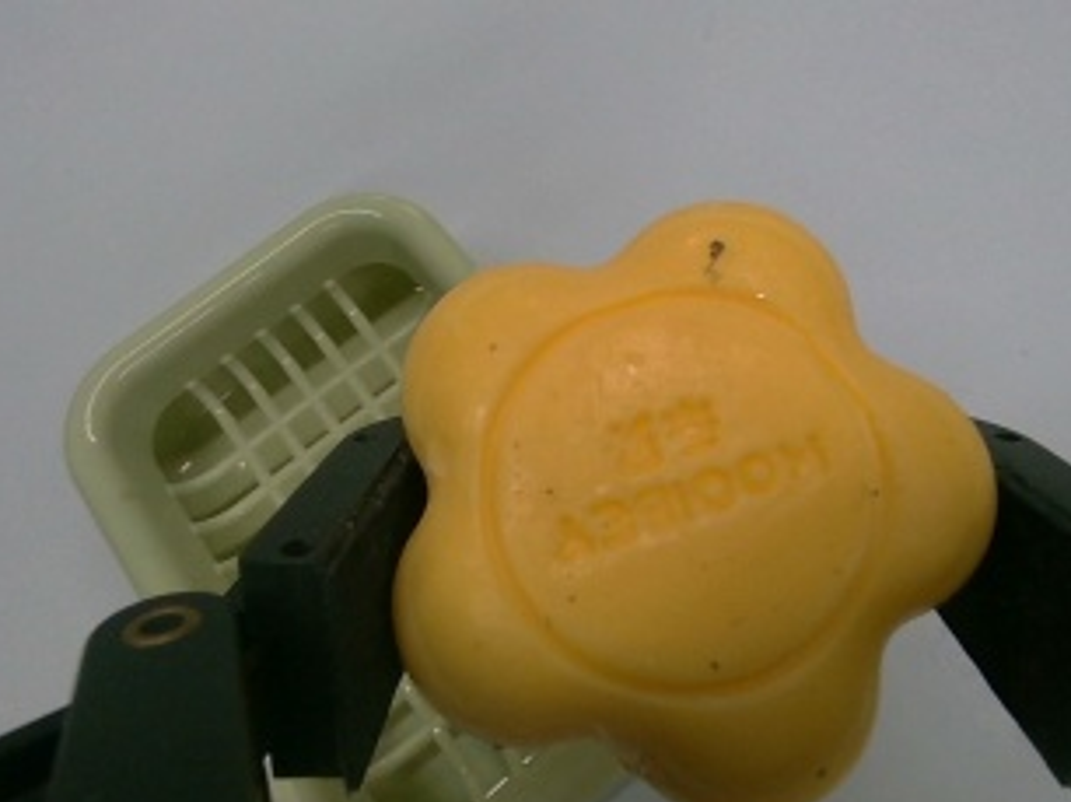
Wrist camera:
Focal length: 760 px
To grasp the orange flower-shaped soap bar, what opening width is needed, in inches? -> 2.2 inches, roughly.
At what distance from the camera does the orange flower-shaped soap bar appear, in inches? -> It's roughly 2.7 inches from the lens.
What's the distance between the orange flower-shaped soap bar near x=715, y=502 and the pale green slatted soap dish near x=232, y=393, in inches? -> My estimate is 5.1 inches.
